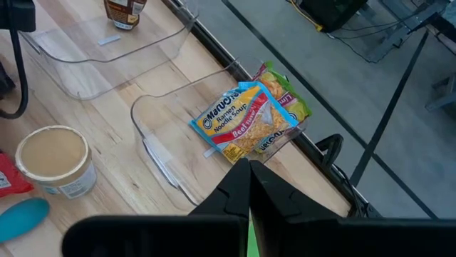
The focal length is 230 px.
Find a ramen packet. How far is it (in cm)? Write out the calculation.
Position in the image: (246, 116)
Edge pixels: (214, 148), (273, 98)
Span in pixels = √((273 − 214)² + (148 − 98)²) = 77 px
Real span ≈ 13.1 cm
Depth = focal length × real span / span in pixels = 230 × 13.1 / 77 = 39.1 cm
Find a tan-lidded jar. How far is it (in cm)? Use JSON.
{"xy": [53, 153], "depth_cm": 22.7}
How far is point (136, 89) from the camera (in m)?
0.41
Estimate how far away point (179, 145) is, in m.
0.40
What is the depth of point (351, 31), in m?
2.88
